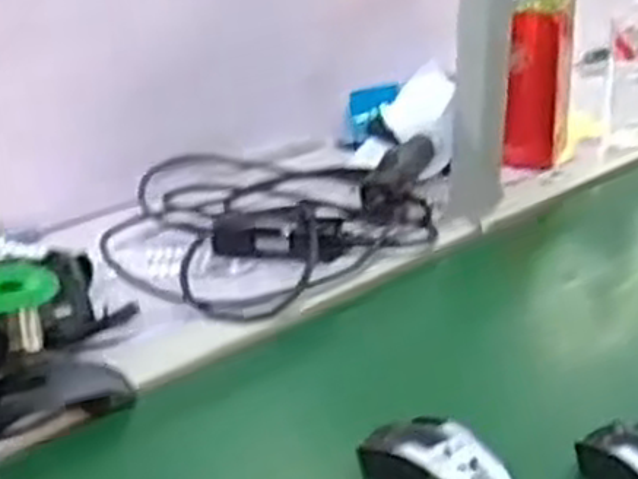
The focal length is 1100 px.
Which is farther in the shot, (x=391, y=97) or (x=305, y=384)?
(x=391, y=97)

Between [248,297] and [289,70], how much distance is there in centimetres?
43.4

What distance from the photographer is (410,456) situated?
0.704 metres

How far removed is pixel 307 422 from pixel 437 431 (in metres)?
0.520

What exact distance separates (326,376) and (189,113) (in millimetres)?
326

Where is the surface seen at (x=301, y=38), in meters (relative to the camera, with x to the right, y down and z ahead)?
(-0.019, -0.234, 1.305)

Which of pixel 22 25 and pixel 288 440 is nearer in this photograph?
pixel 22 25

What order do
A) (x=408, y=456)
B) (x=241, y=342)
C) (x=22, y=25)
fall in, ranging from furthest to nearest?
1. (x=22, y=25)
2. (x=241, y=342)
3. (x=408, y=456)

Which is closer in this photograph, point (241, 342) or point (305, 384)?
point (241, 342)

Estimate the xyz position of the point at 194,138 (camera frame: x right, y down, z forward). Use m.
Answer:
(-0.135, -0.111, 1.241)

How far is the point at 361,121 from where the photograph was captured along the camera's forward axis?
1417mm

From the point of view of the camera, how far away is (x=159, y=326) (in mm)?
929

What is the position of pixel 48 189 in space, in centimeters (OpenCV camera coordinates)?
(-26.2, -4.8, 111.1)

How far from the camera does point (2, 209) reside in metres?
1.076

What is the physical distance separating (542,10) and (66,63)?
52.4 centimetres

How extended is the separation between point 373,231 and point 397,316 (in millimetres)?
232

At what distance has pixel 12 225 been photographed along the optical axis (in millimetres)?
1086

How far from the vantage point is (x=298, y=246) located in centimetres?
102.6

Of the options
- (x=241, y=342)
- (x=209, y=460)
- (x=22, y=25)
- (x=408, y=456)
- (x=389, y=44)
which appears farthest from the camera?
(x=389, y=44)

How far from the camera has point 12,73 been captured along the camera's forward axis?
1.052 meters

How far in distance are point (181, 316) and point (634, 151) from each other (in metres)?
0.729

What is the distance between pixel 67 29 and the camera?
1.084 m

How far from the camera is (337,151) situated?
1.343 m
